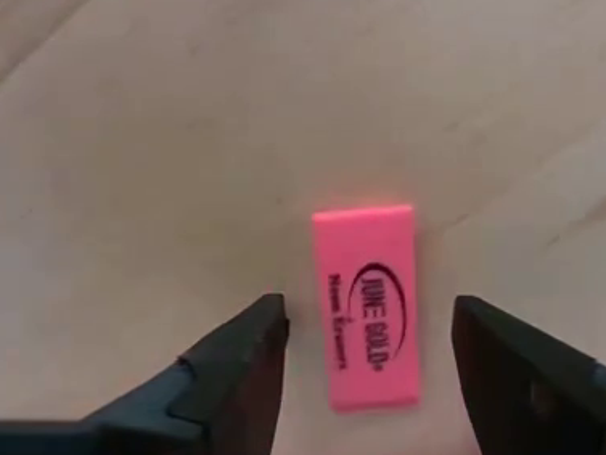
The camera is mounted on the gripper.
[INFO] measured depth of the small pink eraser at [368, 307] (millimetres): 107
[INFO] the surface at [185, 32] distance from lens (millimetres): 95
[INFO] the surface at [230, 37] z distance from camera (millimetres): 95
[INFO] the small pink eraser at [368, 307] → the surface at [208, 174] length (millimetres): 42
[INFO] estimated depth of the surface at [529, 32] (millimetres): 97
